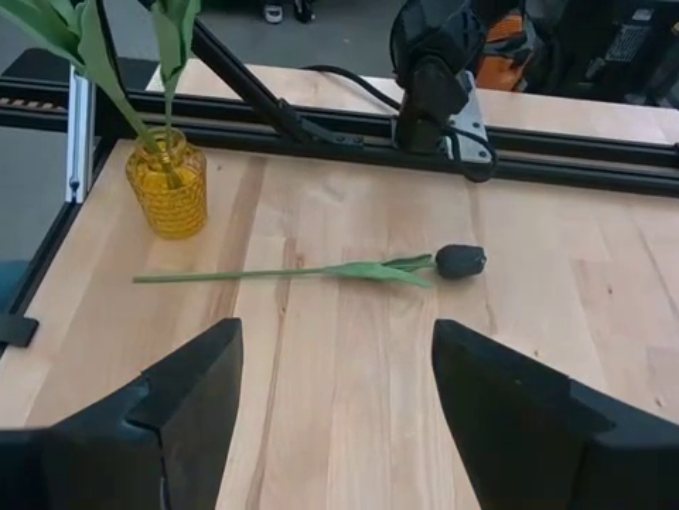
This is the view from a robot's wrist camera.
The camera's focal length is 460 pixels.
Sliding the yellow vase straight sideways out of the frame, which way is the shorter trip, left or right?
[A] left
[B] right

[A]

To push the yellow vase off the farther of the photo's left and right edges, which side of it do I poke, right or left?
[A] left
[B] right

[A]

